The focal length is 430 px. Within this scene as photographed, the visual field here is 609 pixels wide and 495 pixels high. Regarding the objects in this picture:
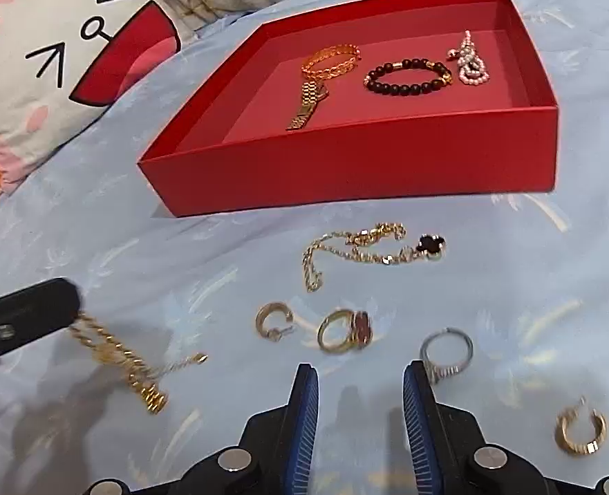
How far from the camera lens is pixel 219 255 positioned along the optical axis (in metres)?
0.244

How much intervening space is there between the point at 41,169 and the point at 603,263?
640mm

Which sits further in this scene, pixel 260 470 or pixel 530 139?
pixel 530 139

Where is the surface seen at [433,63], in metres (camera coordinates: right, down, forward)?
(0.099, -0.149, 0.311)

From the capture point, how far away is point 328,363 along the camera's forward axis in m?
0.172

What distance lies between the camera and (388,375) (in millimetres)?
159

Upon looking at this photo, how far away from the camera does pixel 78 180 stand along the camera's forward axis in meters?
0.424

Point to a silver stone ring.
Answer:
[448,350]

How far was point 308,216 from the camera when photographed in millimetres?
240

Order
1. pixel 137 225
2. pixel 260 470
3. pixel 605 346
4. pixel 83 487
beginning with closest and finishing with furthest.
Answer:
pixel 260 470 → pixel 605 346 → pixel 83 487 → pixel 137 225

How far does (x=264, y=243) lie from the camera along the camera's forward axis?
0.775ft

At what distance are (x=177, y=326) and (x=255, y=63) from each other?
10.99 inches

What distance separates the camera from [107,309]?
249mm

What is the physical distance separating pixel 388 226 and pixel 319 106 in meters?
0.158

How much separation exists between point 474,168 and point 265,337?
0.424ft

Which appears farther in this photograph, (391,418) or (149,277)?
(149,277)

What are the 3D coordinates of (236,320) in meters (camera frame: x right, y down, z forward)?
(-0.034, 0.035, 0.206)

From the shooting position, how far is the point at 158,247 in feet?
0.894
